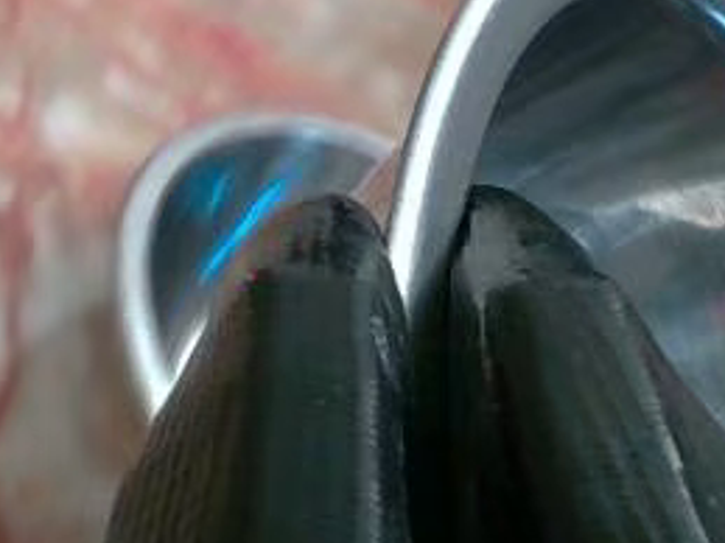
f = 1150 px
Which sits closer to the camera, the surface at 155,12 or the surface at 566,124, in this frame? surface at 566,124
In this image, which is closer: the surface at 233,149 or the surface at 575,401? surface at 575,401
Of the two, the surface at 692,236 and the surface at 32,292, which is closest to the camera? surface at 692,236
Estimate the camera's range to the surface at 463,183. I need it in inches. 4
